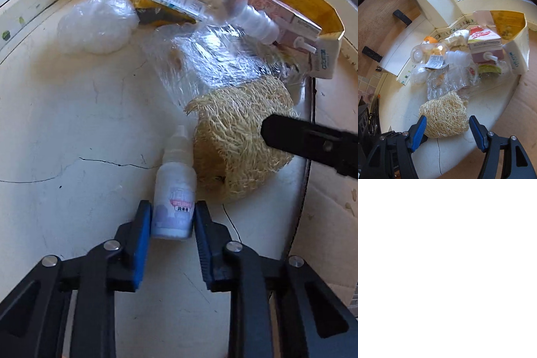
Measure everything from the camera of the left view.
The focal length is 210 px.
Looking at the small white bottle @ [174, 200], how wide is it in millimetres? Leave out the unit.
23

